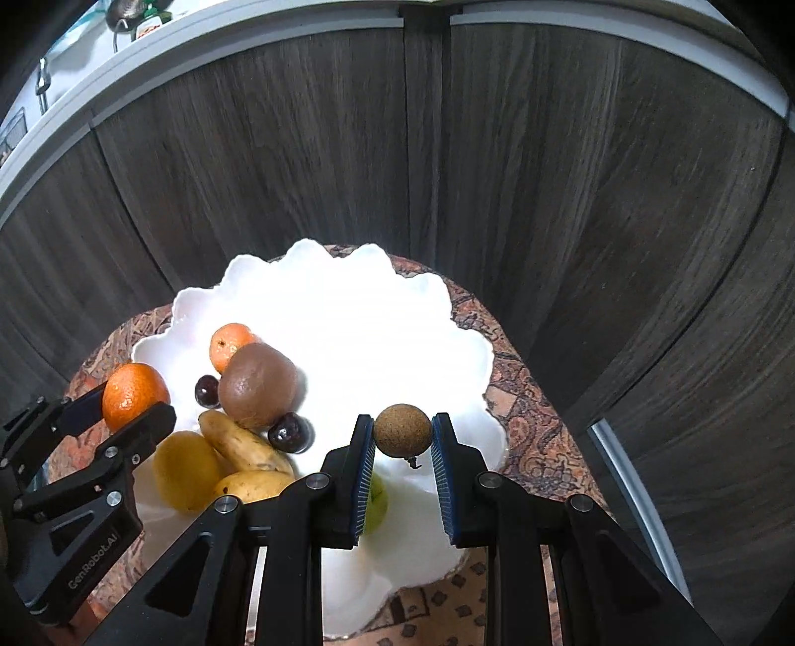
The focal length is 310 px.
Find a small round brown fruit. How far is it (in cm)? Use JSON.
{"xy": [401, 429], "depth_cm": 10.8}
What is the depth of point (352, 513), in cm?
6.9
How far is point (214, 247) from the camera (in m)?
0.36
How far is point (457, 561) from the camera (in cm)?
11.1
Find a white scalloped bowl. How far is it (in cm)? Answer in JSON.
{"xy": [373, 339], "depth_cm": 23.7}
